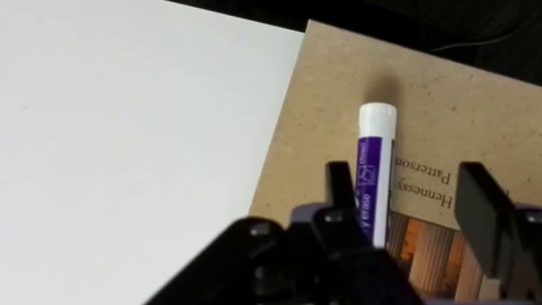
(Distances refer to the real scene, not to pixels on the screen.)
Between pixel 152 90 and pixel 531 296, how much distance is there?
30.8 centimetres

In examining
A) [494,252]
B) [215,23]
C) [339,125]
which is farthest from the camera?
[215,23]

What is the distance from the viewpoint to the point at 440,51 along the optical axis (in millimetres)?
979

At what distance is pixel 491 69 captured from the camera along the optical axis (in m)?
0.966

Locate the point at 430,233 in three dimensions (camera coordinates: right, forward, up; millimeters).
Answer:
(80, 243, -41)

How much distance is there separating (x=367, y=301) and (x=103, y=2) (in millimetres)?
349

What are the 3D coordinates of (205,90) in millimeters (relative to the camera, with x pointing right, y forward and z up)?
(-47, 361, 44)

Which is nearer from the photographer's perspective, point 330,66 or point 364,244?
point 364,244

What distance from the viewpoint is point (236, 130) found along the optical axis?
1.166 feet

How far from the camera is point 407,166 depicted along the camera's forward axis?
0.249 metres

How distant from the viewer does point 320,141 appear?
0.253m

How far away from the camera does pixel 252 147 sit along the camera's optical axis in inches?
13.89

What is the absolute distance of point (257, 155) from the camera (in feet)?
1.154

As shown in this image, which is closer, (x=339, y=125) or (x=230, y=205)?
(x=339, y=125)

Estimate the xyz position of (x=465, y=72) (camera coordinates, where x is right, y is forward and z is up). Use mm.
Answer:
(103, 254, 43)

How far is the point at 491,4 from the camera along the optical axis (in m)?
0.987

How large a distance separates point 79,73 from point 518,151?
0.973ft

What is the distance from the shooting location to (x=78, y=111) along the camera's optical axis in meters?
0.364

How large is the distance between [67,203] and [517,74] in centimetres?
90.2

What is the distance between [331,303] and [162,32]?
30.3cm

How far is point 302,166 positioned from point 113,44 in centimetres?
19.5

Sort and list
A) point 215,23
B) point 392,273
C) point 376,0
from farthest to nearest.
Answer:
point 376,0 → point 215,23 → point 392,273

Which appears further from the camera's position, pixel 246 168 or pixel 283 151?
pixel 246 168
